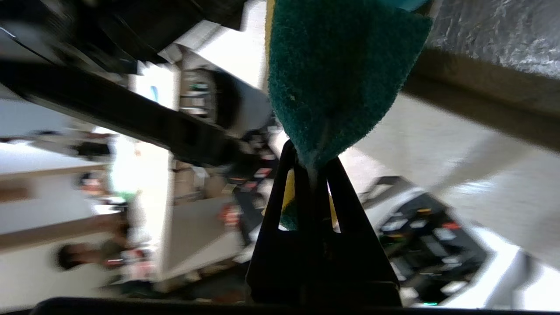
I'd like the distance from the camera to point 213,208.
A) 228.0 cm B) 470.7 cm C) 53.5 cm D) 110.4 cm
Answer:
A) 228.0 cm
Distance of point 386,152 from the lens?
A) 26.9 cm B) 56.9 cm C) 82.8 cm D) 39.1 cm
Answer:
D) 39.1 cm
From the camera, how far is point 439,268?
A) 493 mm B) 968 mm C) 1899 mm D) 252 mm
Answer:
B) 968 mm
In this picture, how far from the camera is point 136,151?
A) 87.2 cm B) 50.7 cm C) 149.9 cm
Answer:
C) 149.9 cm
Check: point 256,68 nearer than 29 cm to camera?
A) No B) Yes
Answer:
A) No
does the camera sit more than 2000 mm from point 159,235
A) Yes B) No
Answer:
B) No
